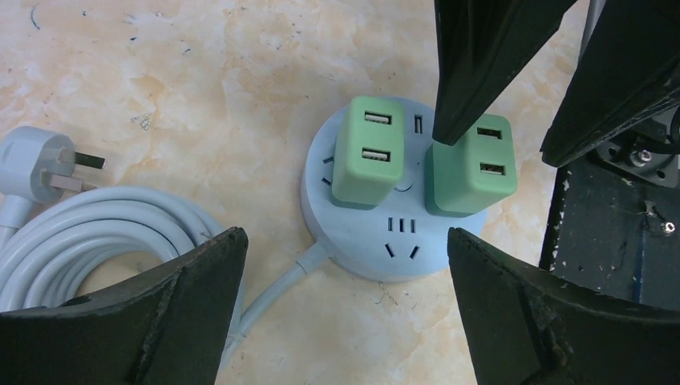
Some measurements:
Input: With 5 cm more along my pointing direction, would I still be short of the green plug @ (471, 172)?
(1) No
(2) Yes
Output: 1
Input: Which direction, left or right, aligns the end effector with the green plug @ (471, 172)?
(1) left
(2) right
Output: 2
